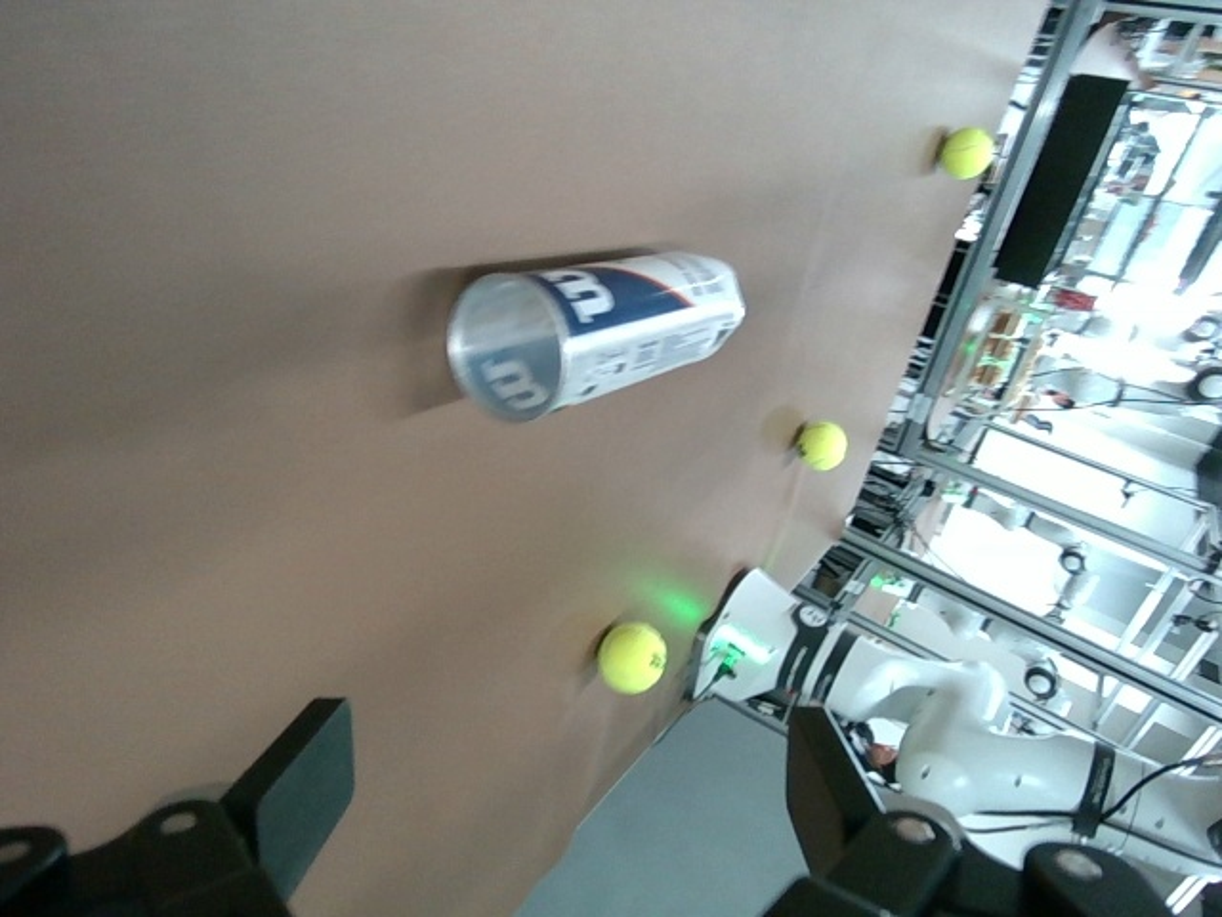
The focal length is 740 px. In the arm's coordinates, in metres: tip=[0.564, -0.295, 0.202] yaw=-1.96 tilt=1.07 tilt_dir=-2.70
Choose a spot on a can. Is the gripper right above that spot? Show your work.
Can: pixel (541, 342)
Going straight down, the gripper lands at: (103, 416)
Gap right in the image ≈ 0.180 m
Gap up in the image ≈ -0.045 m (measured in the arm's xy plane; from this camera angle, the point appears above the landing spot)
Image right, in the arm's axes = (cos(yaw), sin(yaw)) = (cos(-1.96), sin(-1.96)) = (-0.379, -0.925)
Image up, in the arm's axes = (-sin(yaw), cos(yaw)) = (0.925, -0.379)
Move = gap right × image right + gap up × image up = 0.180 × (-0.379, -0.925) + (-0.045) × (0.925, -0.379) = (-0.110, -0.149) m
New position = tip + move = (0.564, -0.295) + (-0.110, -0.149) = (0.454, -0.444) m
Length of the move = √((-0.110)² + (-0.149)²) = 0.185 m
Lined up (within 0.02 m)? 0.185 ≥ 0.02, so no
